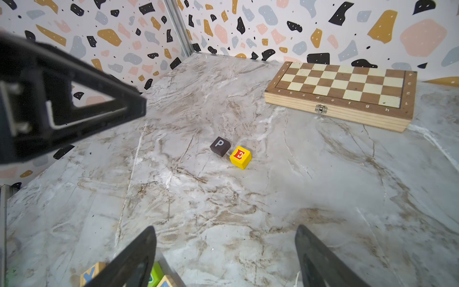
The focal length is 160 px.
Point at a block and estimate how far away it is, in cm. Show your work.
Position in the image: (241, 157)
Opposite edges: (233, 152), (249, 162)
Span in the image = sqrt((249 - 233)^2 + (162 - 152)^2) = 19 px
True span: about 3.3 cm
Distance from the camera = focal length * true span / span in the image = 160 * 3.3 / 19 = 27.8 cm
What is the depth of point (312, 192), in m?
0.24
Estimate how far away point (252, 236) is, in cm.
22.6
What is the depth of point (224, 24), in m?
0.54
